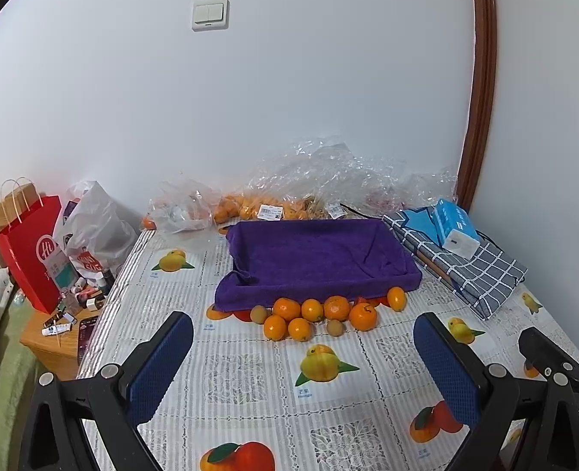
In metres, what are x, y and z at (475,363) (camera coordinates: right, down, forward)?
(0.061, 0.043, 0.064)

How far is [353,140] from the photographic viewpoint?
26.41 inches

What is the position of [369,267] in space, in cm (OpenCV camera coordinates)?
(15.3, 6.1, 49.1)

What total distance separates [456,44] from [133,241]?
3.656ft

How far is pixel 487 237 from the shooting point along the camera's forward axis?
2.024 feet

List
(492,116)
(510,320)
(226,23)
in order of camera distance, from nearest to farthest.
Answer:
(510,320)
(226,23)
(492,116)

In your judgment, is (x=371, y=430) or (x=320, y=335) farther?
(x=320, y=335)

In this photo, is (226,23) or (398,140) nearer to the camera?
(226,23)

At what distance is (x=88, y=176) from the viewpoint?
61.2 cm

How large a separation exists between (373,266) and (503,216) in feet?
1.700

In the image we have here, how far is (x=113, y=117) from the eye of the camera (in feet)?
1.784

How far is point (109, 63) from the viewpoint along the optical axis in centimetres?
45.9

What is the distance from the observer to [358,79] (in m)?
0.584

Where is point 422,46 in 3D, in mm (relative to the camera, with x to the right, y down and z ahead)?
(364, -536, 533)

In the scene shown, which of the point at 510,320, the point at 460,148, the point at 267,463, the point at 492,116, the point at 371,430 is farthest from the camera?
the point at 460,148

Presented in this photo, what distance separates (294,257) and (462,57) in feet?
2.590

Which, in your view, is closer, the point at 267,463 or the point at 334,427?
the point at 267,463

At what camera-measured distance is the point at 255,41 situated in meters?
0.509

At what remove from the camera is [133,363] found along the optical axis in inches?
2.69

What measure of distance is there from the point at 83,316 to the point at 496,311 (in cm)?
96.2

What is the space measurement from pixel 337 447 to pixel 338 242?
1.338ft

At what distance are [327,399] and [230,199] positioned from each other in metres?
0.522

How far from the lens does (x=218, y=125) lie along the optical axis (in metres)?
0.610
